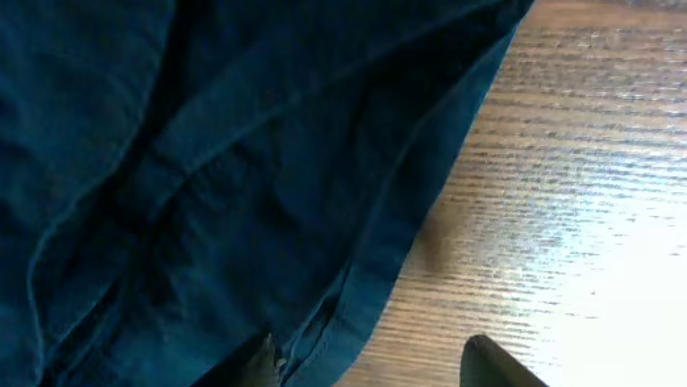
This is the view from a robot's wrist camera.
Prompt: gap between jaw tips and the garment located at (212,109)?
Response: 68 millimetres

